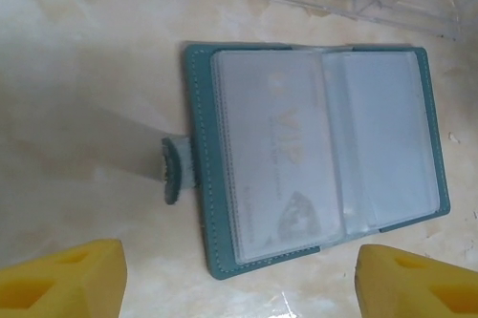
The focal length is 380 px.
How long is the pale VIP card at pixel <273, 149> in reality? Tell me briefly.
About 9.4 cm.

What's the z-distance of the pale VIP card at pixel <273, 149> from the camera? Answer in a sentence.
The camera is 17.5 cm from the pale VIP card at pixel <273, 149>.

